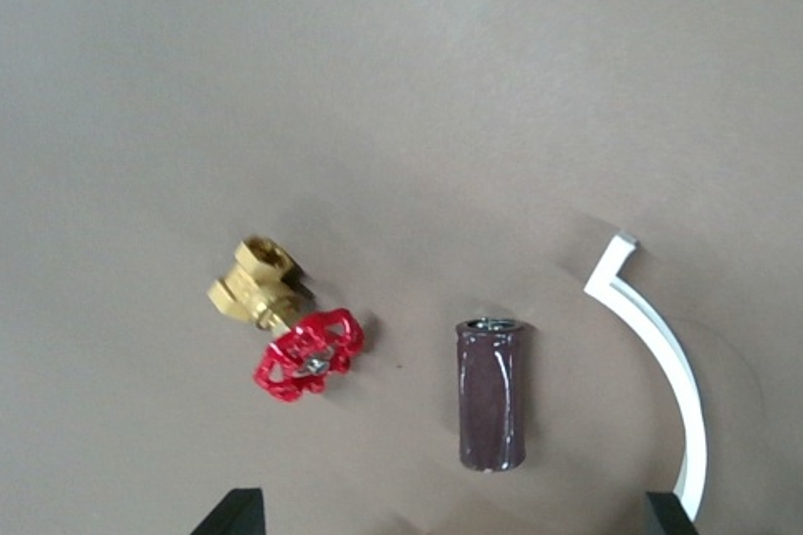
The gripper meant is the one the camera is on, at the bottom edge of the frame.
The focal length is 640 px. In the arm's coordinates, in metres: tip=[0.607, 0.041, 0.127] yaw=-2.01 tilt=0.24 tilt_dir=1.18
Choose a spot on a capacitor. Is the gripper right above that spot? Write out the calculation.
Capacitor: pixel (492, 395)
Spot straight below the gripper: (541, 392)
Error right in the picture: about -0.018 m
Error up in the picture: about 0.004 m
Picture right, in the arm's axes = (cos(yaw), sin(yaw)) = (cos(-2.01), sin(-2.01)) = (-0.425, -0.905)
Picture up, in the arm's axes = (-sin(yaw), cos(yaw)) = (0.905, -0.425)
Move = error right * picture right + error up * picture up = -0.018 * (-0.425, -0.905) + 0.004 * (0.905, -0.425) = (0.011, 0.015) m
New position = tip + move = (0.607, 0.041) + (0.011, 0.015) = (0.618, 0.056) m
Length of the move = sqrt(0.011^2 + 0.015^2) = 0.019 m
Lined up (within 0.02 m)? 0.019 < 0.02, so yes
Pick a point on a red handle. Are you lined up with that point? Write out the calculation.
Red handle: pixel (312, 355)
Spot straight below the gripper: (541, 392)
Error right in the picture: about -0.096 m
Error up in the picture: about 0.020 m
Picture right, in the arm's axes = (cos(yaw), sin(yaw)) = (cos(-2.01), sin(-2.01)) = (-0.425, -0.905)
Picture up, in the arm's axes = (-sin(yaw), cos(yaw)) = (0.905, -0.425)
Move = error right * picture right + error up * picture up = -0.096 * (-0.425, -0.905) + 0.020 * (0.905, -0.425) = (0.059, 0.078) m
New position = tip + move = (0.607, 0.041) + (0.059, 0.078) = (0.666, 0.119) m
Length of the move = sqrt(0.059^2 + 0.078^2) = 0.098 m
Lined up (within 0.02 m)? 0.098 >= 0.02, so no
